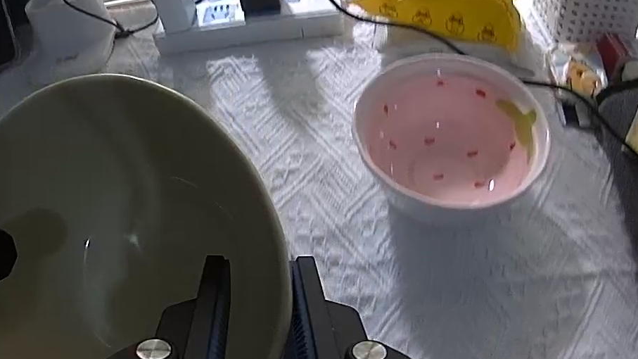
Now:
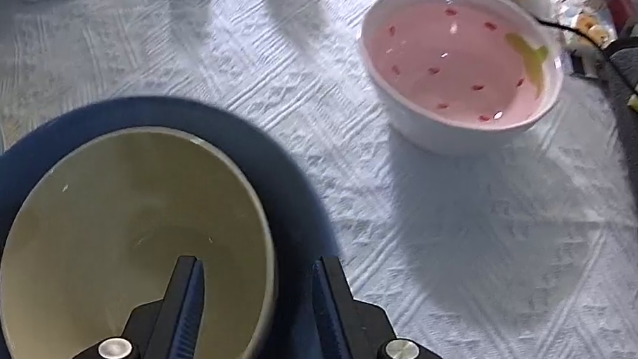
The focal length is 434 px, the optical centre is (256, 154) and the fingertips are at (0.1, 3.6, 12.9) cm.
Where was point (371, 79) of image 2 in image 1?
[366, 166]
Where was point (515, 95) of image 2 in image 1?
[507, 159]
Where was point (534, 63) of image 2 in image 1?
[524, 126]
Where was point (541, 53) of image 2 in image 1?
[531, 117]
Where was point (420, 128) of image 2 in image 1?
[417, 207]
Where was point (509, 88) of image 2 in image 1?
[502, 153]
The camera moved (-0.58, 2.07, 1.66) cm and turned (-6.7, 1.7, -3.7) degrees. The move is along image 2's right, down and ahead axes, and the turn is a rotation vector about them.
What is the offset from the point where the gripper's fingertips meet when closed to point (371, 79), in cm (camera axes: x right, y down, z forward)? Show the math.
Match in image 1: (366, 166)
Lens distortion: small
Without the rotation = (366, 166) rotated by (6.7, -1.7, 3.7) degrees = (353, 122)
Shift in y = 122 − 79 = 43 px
Pixels from centre = 122 − 154 = -32 px
Depth = (focal length × move down − pixels from centre × move ahead) / shift = (434 × 2.07 − (-32) × 1.66) / 43 = (898.38 − (-53.12)) / 43 = 951.5 / 43 = 22.1 cm
Right of the camera ≈ 6.1 cm
Down from the camera ≈ -4.0 cm
Offset = (right, down, depth) − fingertips = (6.1, -4.0, 22.1) − (0.1, 3.6, 12.9) = (6.0, -7.6, 9.2) cm
Between the fingers? no
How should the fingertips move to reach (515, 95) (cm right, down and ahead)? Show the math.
Match in image 1: (507, 159)
Lens distortion: too large to triangulate
Depth ≈ 23.4 cm
Right of the camera ≈ 16.1 cm
Down from the camera ≈ -3.7 cm
Offset = (right, down, depth) − fingertips = (16.1, -3.7, 23.4) − (0.1, 3.6, 12.9) = (16.0, -7.3, 10.5) cm
Between the fingers? no
